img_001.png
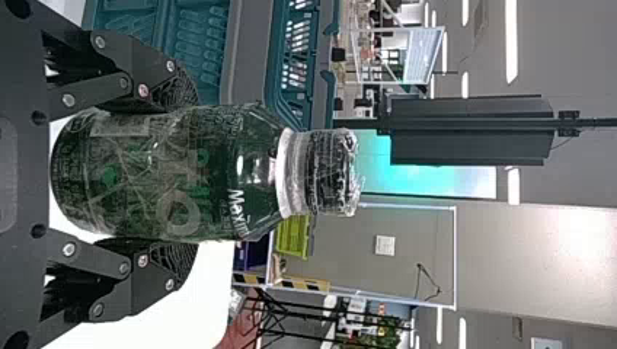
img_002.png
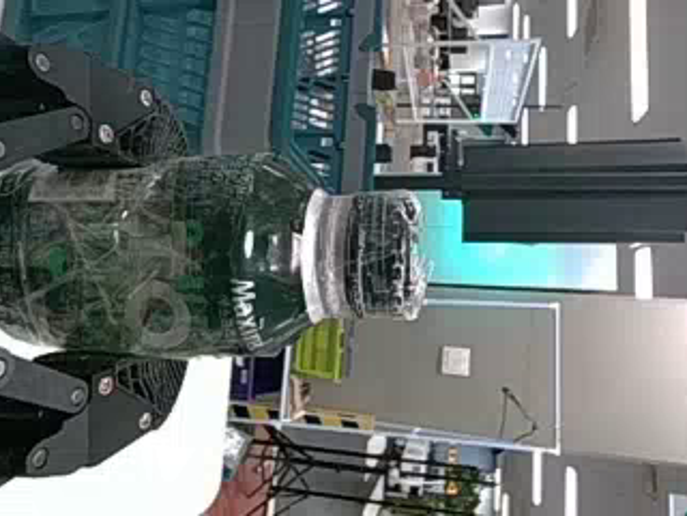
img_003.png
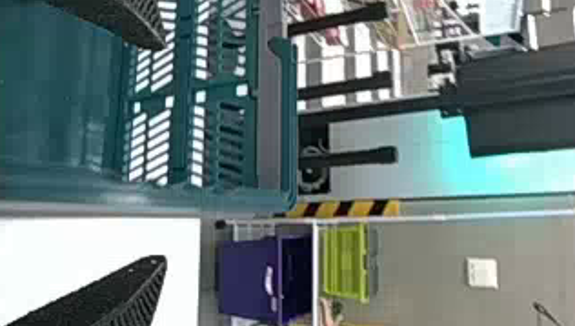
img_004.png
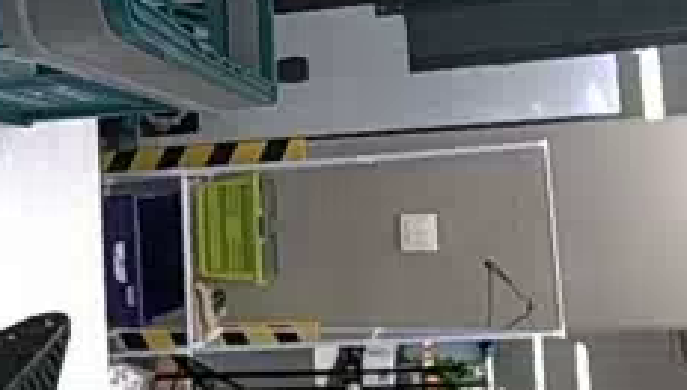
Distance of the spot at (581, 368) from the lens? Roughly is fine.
Somewhere near 4.0 m.

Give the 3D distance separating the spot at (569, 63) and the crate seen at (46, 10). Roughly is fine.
About 2.2 m.

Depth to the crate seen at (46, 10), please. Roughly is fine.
Maybe 0.3 m.

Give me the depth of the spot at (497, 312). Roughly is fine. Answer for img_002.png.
Around 2.1 m.

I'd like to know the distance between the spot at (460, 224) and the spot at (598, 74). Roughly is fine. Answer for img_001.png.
Best guess: 1.9 m.

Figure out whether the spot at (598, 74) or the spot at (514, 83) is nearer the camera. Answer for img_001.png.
Should be the spot at (598, 74).

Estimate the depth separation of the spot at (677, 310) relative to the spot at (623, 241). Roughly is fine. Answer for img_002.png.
About 0.4 m further away.

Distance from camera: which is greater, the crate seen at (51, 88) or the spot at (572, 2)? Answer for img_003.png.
The spot at (572, 2), it's more distant.

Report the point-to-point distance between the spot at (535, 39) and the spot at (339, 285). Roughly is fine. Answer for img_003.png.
Close to 6.5 m.

